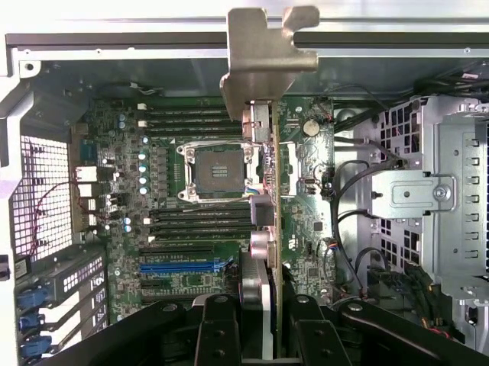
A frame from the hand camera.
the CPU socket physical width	8.5 centimetres
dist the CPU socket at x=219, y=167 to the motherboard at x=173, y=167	5.5 centimetres
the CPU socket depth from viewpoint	36.4 centimetres
